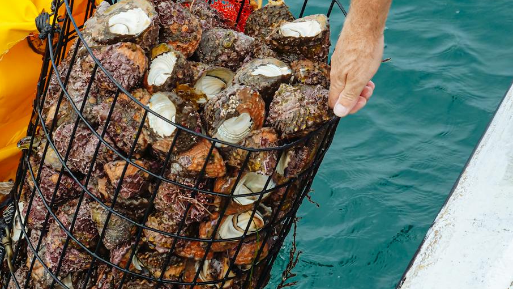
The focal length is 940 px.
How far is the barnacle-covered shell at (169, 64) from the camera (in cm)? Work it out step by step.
Edge pixels: (145, 76), (193, 76)
Real span ≈ 9.9 cm
Apparent span = 193 - 145 = 48 px
Distance from the camera = focal length · real span / apparent span = 940 · 9.9 / 48 = 193.9 cm
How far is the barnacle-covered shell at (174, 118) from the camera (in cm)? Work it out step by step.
Edge pixels: (162, 91), (162, 157)
Real span ≈ 12.6 cm
Apparent span = 157 - 91 = 66 px
Distance from the camera = focal length · real span / apparent span = 940 · 12.6 / 66 = 179.5 cm
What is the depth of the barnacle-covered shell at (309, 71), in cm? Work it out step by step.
Edge pixels: (291, 69), (329, 74)
Real span ≈ 8.1 cm
Apparent span = √((329 - 291)² + (74 - 69)²) = 38 px
Distance from the camera = focal length · real span / apparent span = 940 · 8.1 / 38 = 200.4 cm
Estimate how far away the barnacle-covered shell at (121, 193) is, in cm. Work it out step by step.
Edge pixels: (127, 161), (127, 217)
Real span ≈ 11.0 cm
Apparent span = 217 - 161 = 56 px
Distance from the camera = focal length · real span / apparent span = 940 · 11.0 / 56 = 184.6 cm
